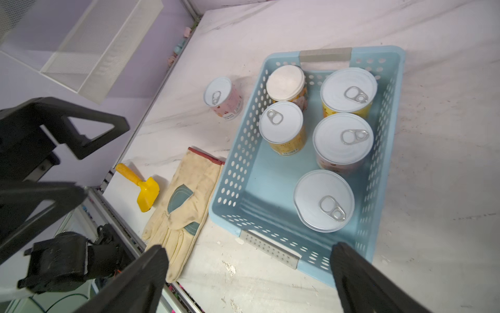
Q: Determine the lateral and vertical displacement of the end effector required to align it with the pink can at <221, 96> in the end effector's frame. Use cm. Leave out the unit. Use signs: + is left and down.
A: +5.9, -2.0
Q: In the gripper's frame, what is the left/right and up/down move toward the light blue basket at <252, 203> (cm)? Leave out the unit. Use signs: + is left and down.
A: -0.9, +14.1
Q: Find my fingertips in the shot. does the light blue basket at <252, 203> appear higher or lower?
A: higher
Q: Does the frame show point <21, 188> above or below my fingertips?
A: above
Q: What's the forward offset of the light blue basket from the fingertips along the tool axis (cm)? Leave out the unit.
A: 19.5
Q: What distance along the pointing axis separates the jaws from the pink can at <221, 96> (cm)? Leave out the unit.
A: 33.3
